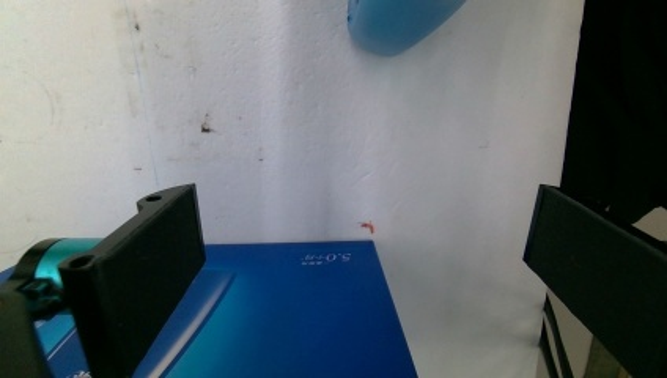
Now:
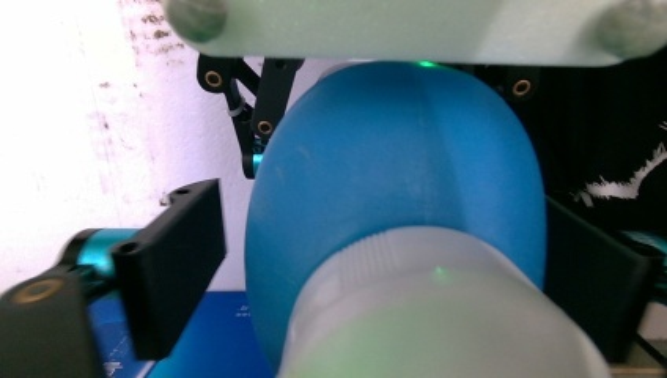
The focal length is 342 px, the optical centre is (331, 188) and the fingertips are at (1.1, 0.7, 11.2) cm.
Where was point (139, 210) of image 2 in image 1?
[175, 138]
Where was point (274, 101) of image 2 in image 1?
out of view
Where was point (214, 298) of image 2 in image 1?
[263, 249]
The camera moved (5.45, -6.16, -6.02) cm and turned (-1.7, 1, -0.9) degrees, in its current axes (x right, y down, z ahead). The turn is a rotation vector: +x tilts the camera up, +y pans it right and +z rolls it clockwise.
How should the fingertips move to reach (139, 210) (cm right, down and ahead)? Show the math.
Match in image 1: (175, 138)
Lens distortion: small
With the camera's turn undone = (175, 138) rotated by (1.7, -1, 0.9) degrees = (168, 125)
Shift in y = 125 - 210 = -85 px
Pixels from centre = 125 - 188 = -63 px
Depth = (focal length * move down - pixels from centre * move ahead) / shift = (342 * (-6.16) - (-63) * (-6.02)) / (-85) = (-2106.72 - 379.26) / (-85) = -2485.98 / (-85) = 29.2 cm
Right of the camera ≈ -16.6 cm
Down from the camera ≈ 1.9 cm
From the fingertips = (right, down, depth) - fingertips = (-16.6, 1.9, 29.2) - (1.1, 0.7, 11.2) = (-17.7, 1.2, 18.0) cm
Would closing now pinch that exact spot? no
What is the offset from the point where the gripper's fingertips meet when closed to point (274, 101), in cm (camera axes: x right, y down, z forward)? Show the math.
Match in image 1: out of view, so can't triangulate
Estimated depth ≈ 14.6 cm
Right of the camera = (x - centre x) * depth / focal length = (274 - 331) * 14.6 / 342 = -2.4 cm
Down from the camera = (y - centre y) * depth / focal length = (101 - 188) * 14.6 / 342 = -3.7 cm
From the fingertips = (right, down, depth) - fingertips = (-2.4, -3.7, 14.6) - (1.1, 0.7, 11.2) = (-3.5, -4.4, 3.4) cm
Would closing now pinch that exact spot? no
